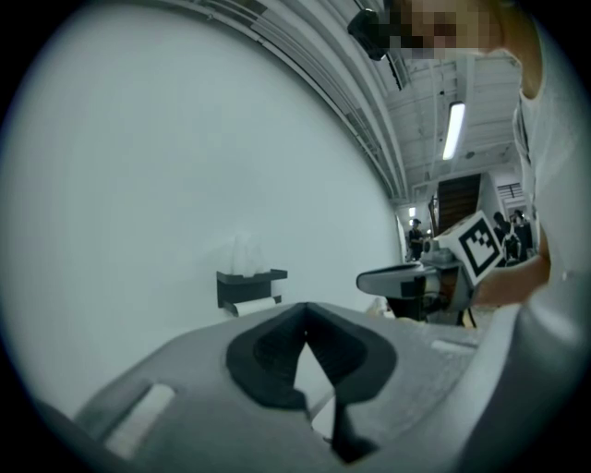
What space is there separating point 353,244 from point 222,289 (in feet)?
2.720

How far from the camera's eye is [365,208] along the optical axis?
1200mm

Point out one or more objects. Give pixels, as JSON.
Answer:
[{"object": "holder", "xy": [251, 283]}]

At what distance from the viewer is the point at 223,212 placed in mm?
332

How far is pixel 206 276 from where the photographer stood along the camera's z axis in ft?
0.923

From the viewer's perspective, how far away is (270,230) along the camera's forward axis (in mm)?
438

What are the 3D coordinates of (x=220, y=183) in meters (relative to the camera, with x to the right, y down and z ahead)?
(-0.204, -0.135, 0.328)

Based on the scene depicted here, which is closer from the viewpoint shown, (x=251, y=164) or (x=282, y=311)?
(x=282, y=311)

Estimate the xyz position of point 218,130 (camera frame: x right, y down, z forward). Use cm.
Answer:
(-23.2, -30.4, 31.9)

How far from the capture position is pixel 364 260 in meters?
1.044

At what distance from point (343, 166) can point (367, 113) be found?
1034mm

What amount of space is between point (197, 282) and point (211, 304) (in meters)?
0.064

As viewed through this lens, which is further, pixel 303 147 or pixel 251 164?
pixel 303 147

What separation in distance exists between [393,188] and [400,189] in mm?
165

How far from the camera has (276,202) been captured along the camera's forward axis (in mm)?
468

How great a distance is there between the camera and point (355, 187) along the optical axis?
108.3 centimetres

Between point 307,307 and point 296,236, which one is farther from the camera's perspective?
point 296,236

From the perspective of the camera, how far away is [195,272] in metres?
0.264
